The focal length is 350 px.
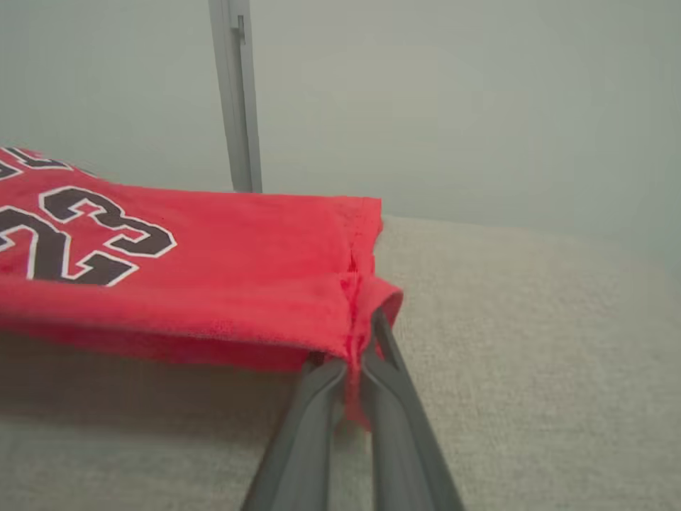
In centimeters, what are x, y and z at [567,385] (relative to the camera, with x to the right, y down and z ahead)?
(11.4, 6.5, 16.8)

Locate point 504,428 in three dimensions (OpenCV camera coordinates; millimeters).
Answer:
(71, 75, 144)

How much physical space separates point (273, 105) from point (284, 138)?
50 millimetres

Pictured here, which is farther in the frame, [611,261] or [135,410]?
[611,261]

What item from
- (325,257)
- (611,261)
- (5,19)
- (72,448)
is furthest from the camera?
(5,19)

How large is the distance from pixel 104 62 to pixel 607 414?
0.750 m

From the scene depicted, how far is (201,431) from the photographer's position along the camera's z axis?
13.1 cm

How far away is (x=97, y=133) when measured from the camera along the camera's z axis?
0.632 meters

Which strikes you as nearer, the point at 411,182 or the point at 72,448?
the point at 72,448

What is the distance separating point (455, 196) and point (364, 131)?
0.186 meters

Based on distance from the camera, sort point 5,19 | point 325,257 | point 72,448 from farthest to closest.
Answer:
point 5,19 > point 325,257 > point 72,448

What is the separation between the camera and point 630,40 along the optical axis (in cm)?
46.0

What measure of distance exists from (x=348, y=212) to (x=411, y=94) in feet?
1.097

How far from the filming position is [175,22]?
533 millimetres

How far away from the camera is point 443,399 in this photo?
0.504 ft

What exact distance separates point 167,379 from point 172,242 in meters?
0.098

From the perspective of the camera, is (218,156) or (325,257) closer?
(325,257)

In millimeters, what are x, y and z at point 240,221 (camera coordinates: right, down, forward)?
(-71, -24, 253)

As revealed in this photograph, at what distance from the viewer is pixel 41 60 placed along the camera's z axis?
57.6 centimetres

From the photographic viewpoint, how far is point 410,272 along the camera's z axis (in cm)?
24.4

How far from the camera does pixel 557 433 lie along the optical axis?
14.4cm

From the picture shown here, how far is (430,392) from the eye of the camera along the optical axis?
6.15 inches

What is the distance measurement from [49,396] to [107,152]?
640 millimetres
